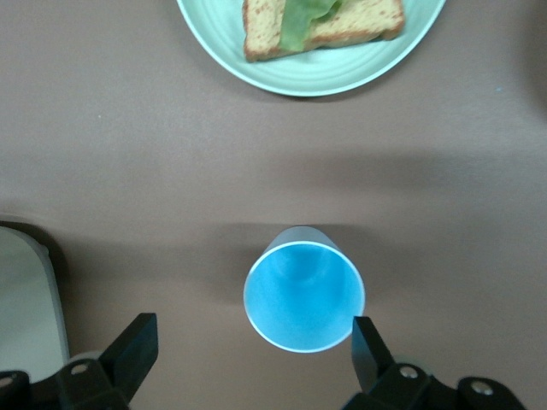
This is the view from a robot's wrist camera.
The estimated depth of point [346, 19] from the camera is 23.1 centimeters.
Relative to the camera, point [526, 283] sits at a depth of 28.4 centimeters.
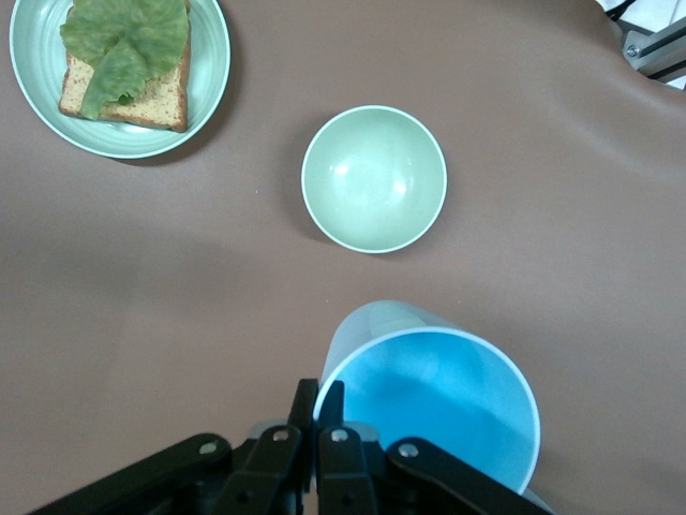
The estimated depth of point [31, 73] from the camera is 38.9 centimeters.
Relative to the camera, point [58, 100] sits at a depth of 40.2 centimeters.
